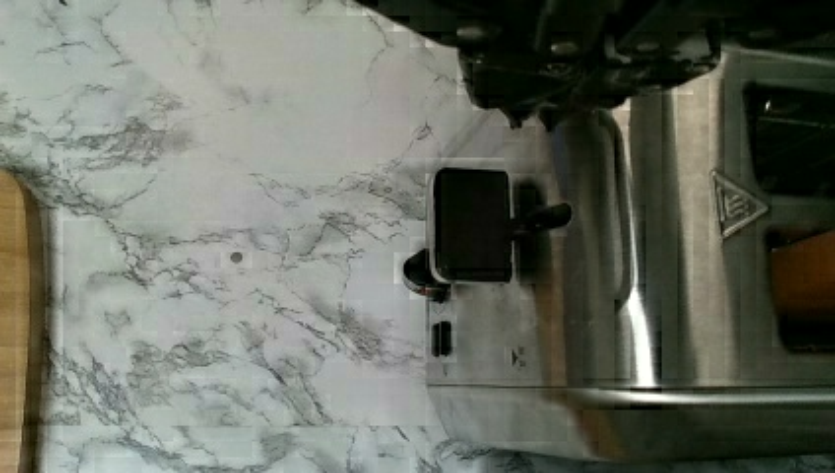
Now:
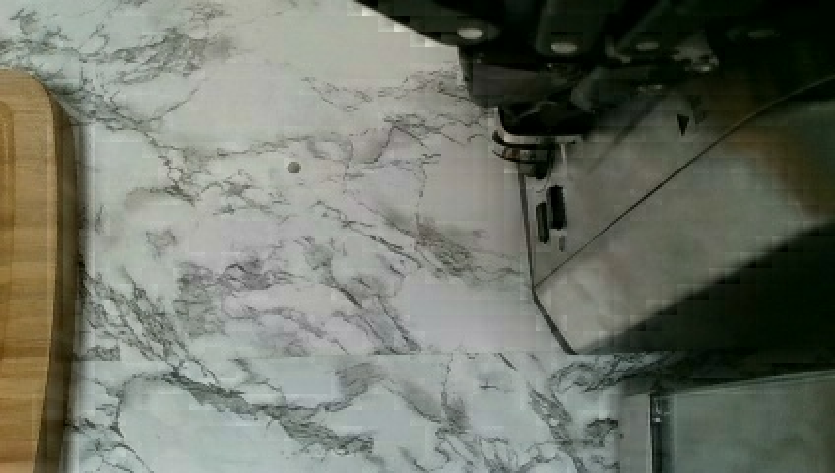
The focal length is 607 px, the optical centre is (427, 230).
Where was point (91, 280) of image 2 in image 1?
[56, 354]
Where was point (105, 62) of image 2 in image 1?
[71, 147]
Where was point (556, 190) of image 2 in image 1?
[446, 324]
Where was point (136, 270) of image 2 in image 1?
[96, 346]
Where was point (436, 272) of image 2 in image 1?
[351, 356]
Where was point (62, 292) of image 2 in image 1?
[32, 370]
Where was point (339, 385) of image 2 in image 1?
[263, 451]
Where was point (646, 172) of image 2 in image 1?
[494, 368]
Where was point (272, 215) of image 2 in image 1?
[215, 301]
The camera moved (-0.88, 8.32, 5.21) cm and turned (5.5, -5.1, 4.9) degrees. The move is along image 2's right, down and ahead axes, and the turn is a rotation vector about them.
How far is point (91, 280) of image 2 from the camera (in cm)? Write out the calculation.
In image 1: (56, 354)
Lens distortion: small
With the camera's turn undone = (56, 354) rotated by (-5.5, 5.1, -4.9) degrees = (132, 437)
Parallax in y = 437 - 280 = 157 px
Pixels from centre = 437 - 230 = 207 px
Depth = (focal length * move down - pixels from centre * move ahead) / parallax = (607 * 8.32 - 207 * 5.21) / 157 = (5050.24 - 1078.47) / 157 = 3971.77 / 157 = 25.3 cm
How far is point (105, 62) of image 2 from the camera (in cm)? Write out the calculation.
In image 1: (71, 147)
Lens distortion: small
With the camera's turn undone = (71, 147) rotated by (-5.5, 5.1, -4.9) degrees = (139, 235)
Parallax in y = 235 - 62 = 173 px
Pixels from centre = 235 - 230 = 5 px
Depth = (focal length * move down - pixels from centre * move ahead) / parallax = (607 * 8.32 - 5 * 5.21) / 173 = (5050.24 - 26.05) / 173 = 5024.19 / 173 = 29.0 cm
